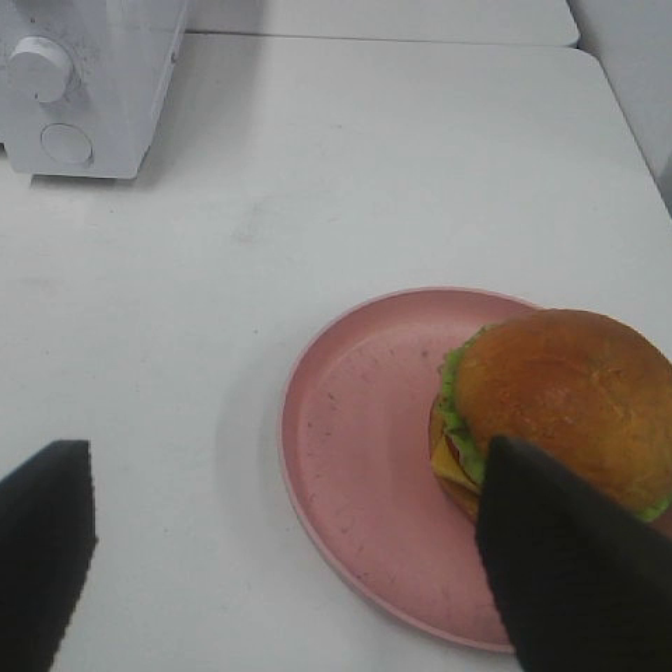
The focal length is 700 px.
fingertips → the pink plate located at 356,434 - 28.1 cm
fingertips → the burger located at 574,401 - 21.5 cm
